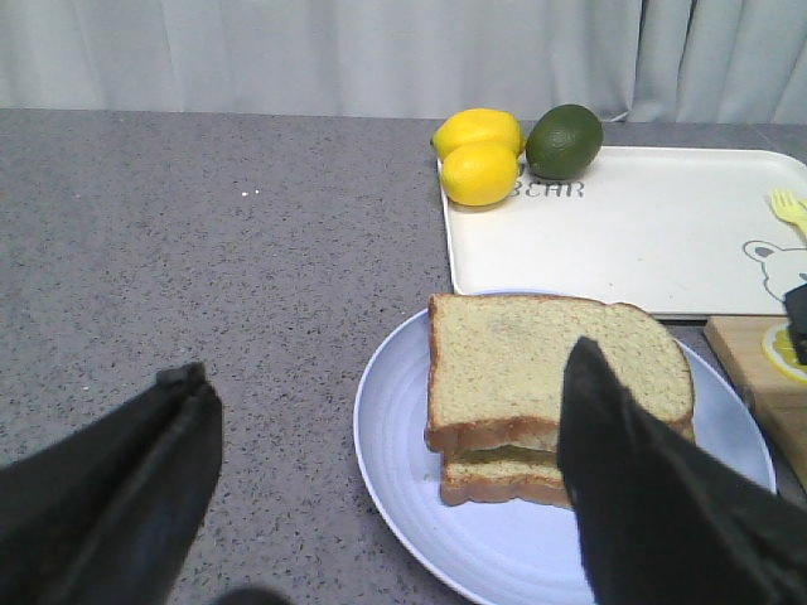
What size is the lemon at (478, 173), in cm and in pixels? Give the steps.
Physical size ≈ 6.9 cm
Opposite edges: (440, 173), (517, 173)
Apparent size = 517 − 440 = 77 px
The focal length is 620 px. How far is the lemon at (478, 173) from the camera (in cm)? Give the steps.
Depth = focal length × physical size / apparent size = 620 × 6.9 / 77 = 55.6 cm
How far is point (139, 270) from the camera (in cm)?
48.7
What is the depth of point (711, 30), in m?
0.684
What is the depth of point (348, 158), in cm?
64.9
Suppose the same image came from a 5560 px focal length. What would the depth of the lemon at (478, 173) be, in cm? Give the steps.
Depth = focal length × physical size / apparent size = 5560 × 6.9 / 77 = 498.2 cm
